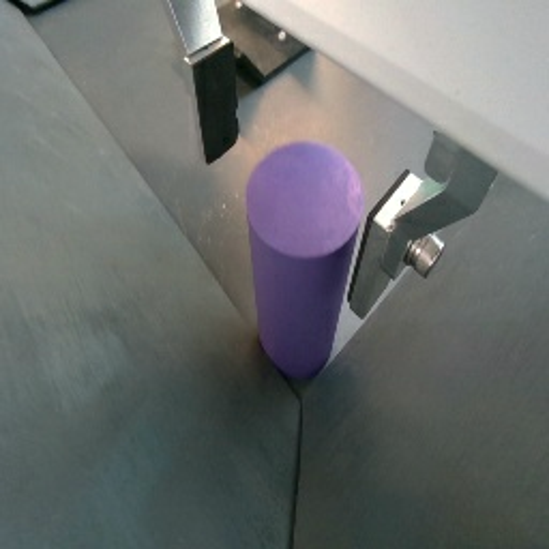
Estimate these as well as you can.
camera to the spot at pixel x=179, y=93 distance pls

Around 34.4 cm.

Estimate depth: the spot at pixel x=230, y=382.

The depth is 17.3 cm.

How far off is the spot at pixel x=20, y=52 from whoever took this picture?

31.9 cm.

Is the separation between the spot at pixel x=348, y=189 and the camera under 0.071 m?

no

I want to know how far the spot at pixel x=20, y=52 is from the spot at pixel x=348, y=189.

Estimated: 35.2 cm.

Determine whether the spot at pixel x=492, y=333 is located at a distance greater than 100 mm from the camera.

yes

